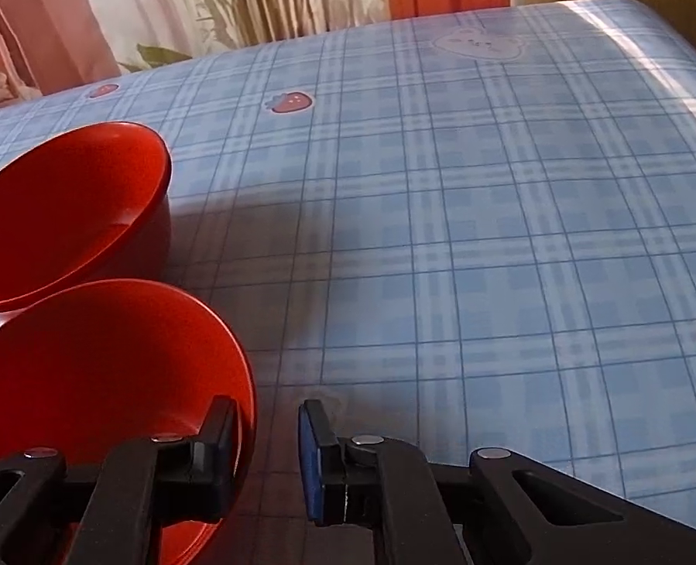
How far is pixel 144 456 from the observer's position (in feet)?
0.290

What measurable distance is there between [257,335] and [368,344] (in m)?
0.046

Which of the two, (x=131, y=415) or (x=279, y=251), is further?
(x=279, y=251)

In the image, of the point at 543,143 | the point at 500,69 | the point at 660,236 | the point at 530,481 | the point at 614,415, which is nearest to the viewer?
the point at 530,481

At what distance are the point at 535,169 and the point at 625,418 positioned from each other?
13.8 centimetres

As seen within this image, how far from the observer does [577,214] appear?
25.3 cm

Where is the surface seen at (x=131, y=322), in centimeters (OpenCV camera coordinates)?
(-6.8, 1.3, 17.4)

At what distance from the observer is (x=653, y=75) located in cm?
31.9

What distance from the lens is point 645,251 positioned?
0.760 feet

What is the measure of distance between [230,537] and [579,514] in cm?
13.6

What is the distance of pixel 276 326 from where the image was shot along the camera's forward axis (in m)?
0.238

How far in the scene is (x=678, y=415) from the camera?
0.181 meters

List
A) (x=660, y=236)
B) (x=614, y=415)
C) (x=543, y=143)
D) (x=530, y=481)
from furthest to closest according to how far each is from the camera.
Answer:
(x=543, y=143) > (x=660, y=236) > (x=614, y=415) > (x=530, y=481)

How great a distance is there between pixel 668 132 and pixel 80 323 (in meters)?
0.304

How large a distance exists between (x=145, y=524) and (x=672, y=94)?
1.176 ft

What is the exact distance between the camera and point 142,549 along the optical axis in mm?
61

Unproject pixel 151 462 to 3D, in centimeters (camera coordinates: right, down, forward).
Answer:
(-3.1, 2.9, 8.6)

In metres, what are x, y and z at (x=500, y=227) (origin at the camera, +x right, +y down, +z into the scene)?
(0.069, -0.024, 0.255)

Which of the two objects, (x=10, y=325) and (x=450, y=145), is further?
(x=450, y=145)

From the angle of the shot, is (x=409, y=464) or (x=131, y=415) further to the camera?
(x=131, y=415)

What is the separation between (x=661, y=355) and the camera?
0.198 metres

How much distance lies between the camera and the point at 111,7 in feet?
1.619

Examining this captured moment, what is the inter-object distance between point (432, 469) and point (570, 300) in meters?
0.152
